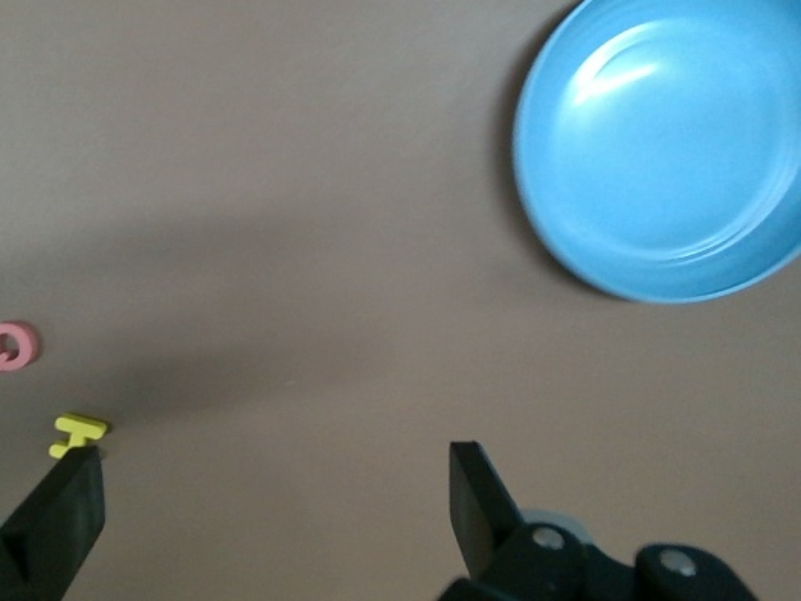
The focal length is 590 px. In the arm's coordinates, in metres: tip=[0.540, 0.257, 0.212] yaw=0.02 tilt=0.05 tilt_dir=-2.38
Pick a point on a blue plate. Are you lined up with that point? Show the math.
Blue plate: pixel (656, 136)
Where the gripper would land: (307, 280)
Error right in the image ≈ 0.213 m
Error up in the image ≈ 0.090 m
Image right, in the arm's axes = (cos(yaw), sin(yaw)) = (cos(0.02), sin(0.02)) = (1.000, 0.020)
Image up, in the arm's axes = (-sin(yaw), cos(yaw)) = (-0.020, 1.000)
Move = error right × image right + error up × image up = 0.213 × (1.000, 0.020) + 0.090 × (-0.020, 1.000) = (0.211, 0.094) m
Goal = tip + move = (0.540, 0.257) + (0.211, 0.094) = (0.751, 0.351) m
Distance to move = √(0.211² + 0.094²) = 0.231 m
Lined up (within 0.02 m)? 0.231 ≥ 0.02, so no
